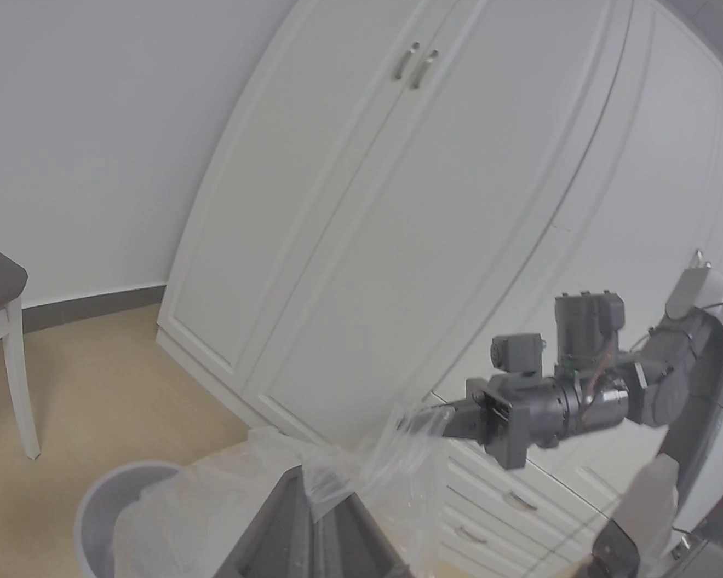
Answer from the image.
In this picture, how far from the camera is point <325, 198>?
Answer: 63.2 cm
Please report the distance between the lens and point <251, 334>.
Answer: 71.0 cm
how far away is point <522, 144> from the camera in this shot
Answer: 53.4 cm
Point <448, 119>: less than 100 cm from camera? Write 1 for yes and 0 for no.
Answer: 1
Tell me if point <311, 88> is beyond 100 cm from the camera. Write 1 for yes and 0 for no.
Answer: 0
